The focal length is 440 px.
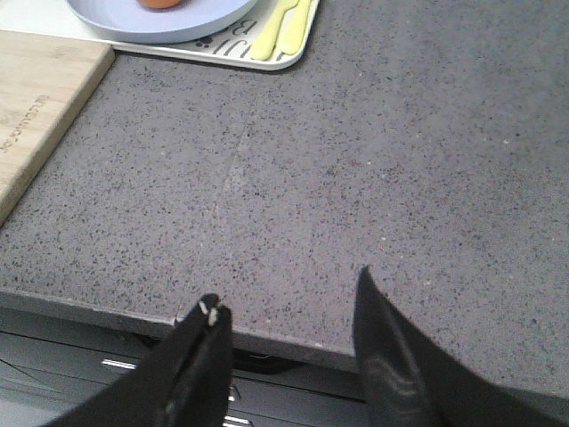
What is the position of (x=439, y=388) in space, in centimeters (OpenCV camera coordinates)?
(2.4, 2.7, 7.0)

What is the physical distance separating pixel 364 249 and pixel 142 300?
16.0 cm

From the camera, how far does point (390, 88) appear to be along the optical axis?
0.416 meters

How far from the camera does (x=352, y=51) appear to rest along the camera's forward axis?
44.9cm

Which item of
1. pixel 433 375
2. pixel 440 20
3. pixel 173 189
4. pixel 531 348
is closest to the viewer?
pixel 433 375

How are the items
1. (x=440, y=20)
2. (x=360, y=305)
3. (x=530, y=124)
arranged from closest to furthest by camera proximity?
(x=360, y=305) < (x=530, y=124) < (x=440, y=20)

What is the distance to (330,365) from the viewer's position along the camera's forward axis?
0.294 meters

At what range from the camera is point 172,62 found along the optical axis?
0.442 metres

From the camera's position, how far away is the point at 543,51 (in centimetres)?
44.3

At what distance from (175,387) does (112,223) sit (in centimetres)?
28.8

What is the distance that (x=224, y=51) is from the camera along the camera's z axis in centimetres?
44.5

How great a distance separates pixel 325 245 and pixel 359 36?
258 mm

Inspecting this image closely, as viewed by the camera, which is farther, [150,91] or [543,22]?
[543,22]

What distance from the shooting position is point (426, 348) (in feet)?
0.274

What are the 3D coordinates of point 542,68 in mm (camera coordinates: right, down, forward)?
(251, -141, 428)

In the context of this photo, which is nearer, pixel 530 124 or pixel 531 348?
pixel 531 348

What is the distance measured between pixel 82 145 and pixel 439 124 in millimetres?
314

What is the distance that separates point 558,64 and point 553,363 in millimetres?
303

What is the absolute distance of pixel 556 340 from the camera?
28.2cm

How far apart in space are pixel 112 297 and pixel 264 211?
0.404 feet

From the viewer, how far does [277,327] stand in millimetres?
289

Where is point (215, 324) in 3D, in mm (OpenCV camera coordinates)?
(-15, 24, 97)

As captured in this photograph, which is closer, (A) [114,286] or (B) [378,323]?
(B) [378,323]
